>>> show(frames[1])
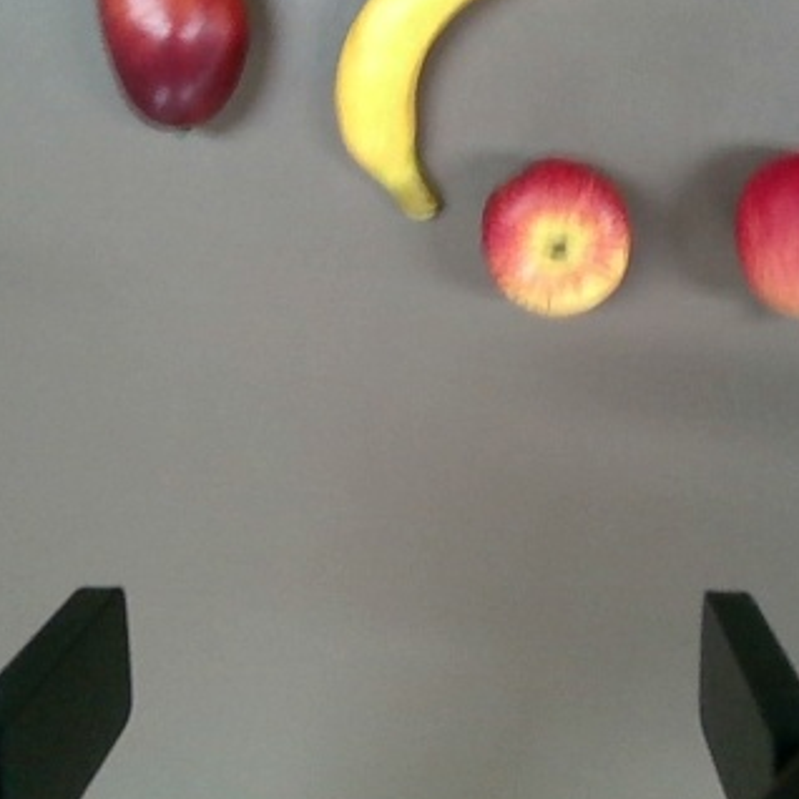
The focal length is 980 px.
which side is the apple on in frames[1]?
right
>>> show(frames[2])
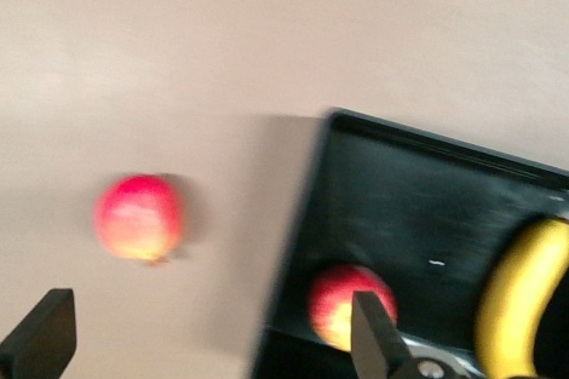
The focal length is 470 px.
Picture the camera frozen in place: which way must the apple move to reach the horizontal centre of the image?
right
